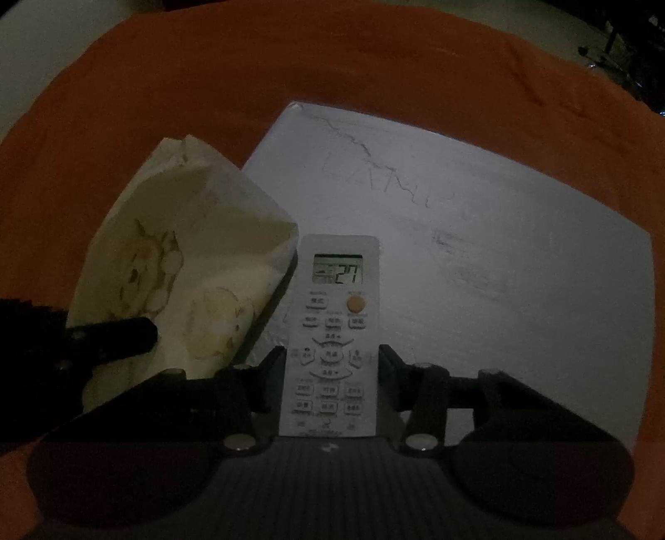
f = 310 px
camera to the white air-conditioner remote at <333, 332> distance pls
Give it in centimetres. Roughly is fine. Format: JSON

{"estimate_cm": 13}

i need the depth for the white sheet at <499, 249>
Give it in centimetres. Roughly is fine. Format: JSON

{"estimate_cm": 17}

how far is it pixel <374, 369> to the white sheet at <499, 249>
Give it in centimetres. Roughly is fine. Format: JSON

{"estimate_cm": 11}

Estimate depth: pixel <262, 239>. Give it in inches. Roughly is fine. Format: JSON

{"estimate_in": 6}

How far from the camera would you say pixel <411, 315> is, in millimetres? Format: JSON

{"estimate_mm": 158}

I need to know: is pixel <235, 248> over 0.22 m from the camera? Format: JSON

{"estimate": false}

